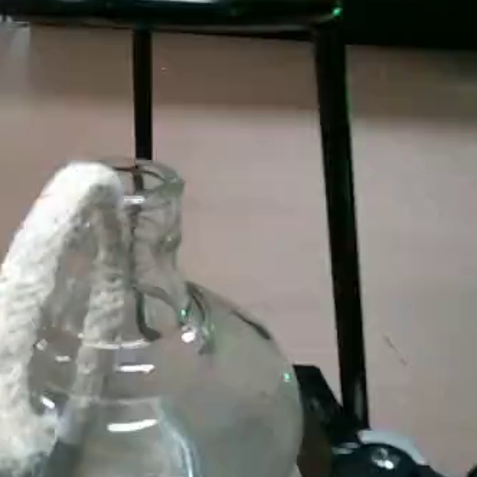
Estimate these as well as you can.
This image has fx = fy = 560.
**In this photo, would you say the alcohol lamp at 116,399 is down or up from the tripod at 143,97?**
Down

**In which horizontal direction must the alcohol lamp at 116,399 be translated to be centred in the frame?**
Right

**does moving the tripod at 143,97 to the alcohol lamp at 116,399 mean bringing it closer to the camera or farther from the camera?**
Closer

